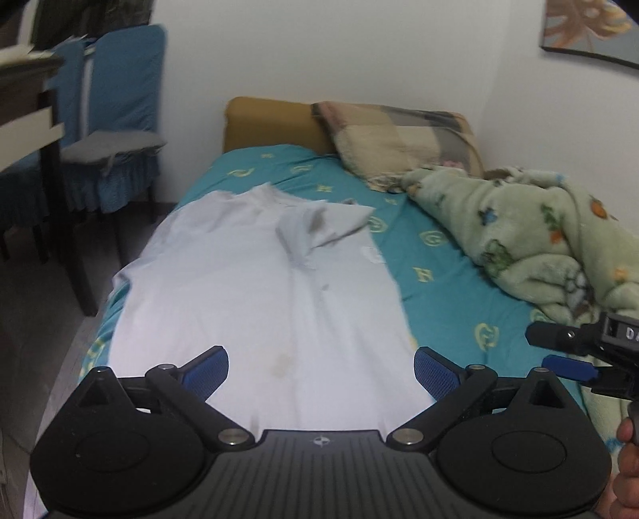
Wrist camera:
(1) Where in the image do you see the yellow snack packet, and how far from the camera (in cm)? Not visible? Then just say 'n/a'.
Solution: n/a
(2) Distance from camera: which is greater, the teal sheet at (451, 295) or the point at (113, 411)? Not visible? Then just say 'n/a'.
Solution: That's the teal sheet at (451, 295).
(3) Checking: how far is the white collared shirt at (260, 295) from my camera right now? Not visible? Then just say 'n/a'.
Solution: About 38.4 cm from the camera.
(4) What's the range from the camera to the plaid pillow? Not visible? Then just say 'n/a'.
Solution: Roughly 94.0 cm from the viewpoint.
(5) Which lies at the greater depth: the point at (238, 209) or the point at (195, 268)?
Solution: The point at (238, 209) is the more distant one.
(6) At which pixel can you see a green fleece blanket, and how far away, in cm? Not visible? Then just say 'n/a'.
Solution: (531, 239), 49.9 cm
(7) Say the depth of the point at (422, 78).
Solution: That's 102.5 cm.
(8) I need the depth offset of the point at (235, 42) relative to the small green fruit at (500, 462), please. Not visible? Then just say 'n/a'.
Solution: n/a
